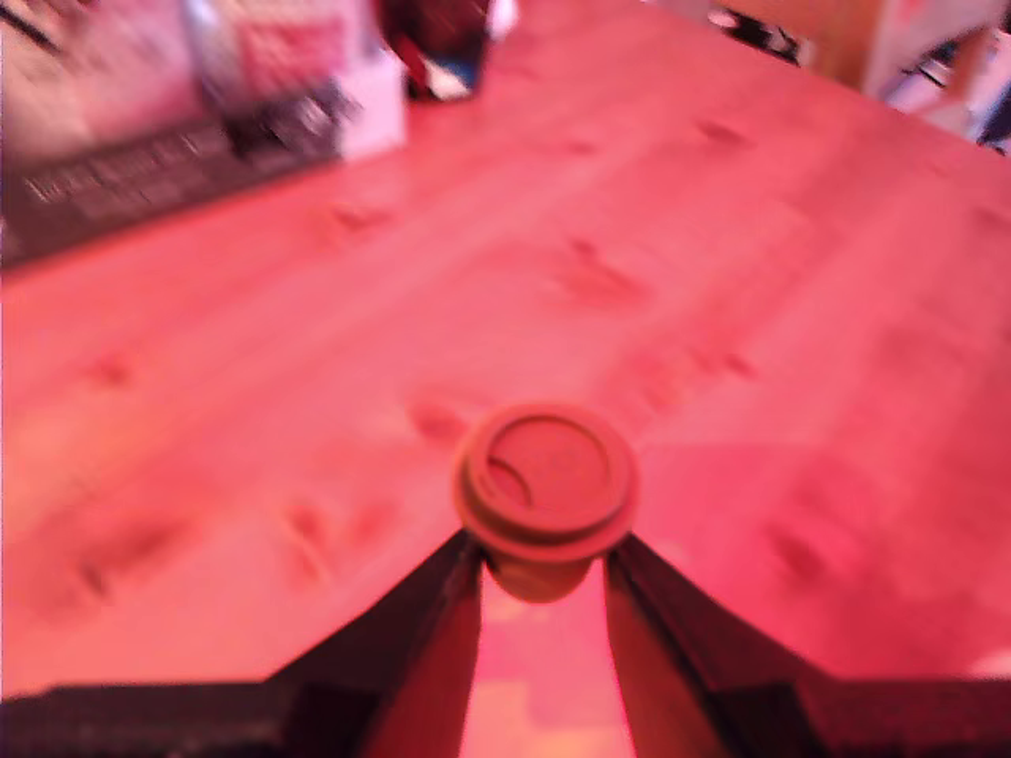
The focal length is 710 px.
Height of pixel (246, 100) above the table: 2.0 inches
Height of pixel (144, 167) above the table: 1.4 inches
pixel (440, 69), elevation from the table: 1.0 inches
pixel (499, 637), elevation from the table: 0.0 inches
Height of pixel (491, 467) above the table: 5.6 inches
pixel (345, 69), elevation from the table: 2.2 inches
